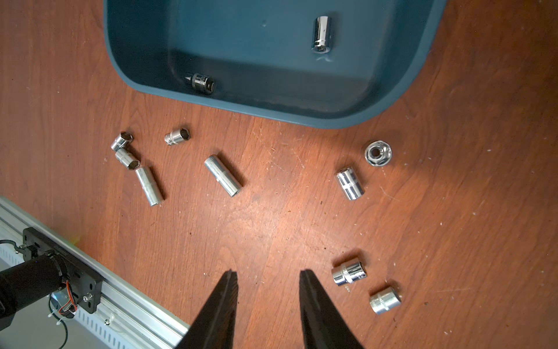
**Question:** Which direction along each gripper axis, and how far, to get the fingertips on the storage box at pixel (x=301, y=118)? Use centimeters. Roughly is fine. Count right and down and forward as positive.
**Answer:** (2, -6, 6)

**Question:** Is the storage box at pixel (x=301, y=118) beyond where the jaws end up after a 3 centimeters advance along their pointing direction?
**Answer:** Yep.

